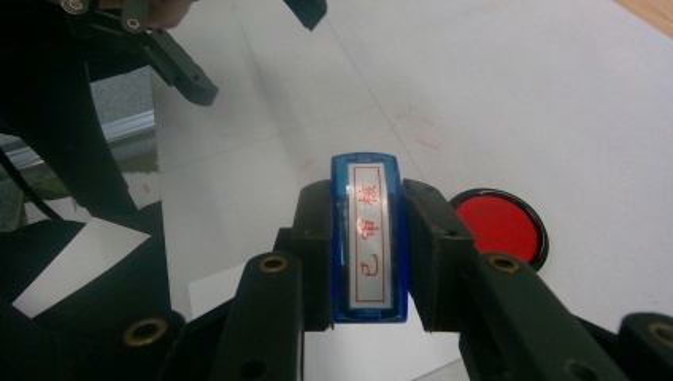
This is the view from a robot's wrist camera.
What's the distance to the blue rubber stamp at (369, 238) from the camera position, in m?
0.086 m
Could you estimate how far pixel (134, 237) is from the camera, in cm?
29.5 cm
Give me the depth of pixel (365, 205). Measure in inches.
3.5 in
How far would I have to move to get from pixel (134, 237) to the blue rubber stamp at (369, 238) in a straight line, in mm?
278 mm
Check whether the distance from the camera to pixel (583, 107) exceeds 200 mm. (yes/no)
yes
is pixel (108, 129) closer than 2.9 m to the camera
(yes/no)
yes
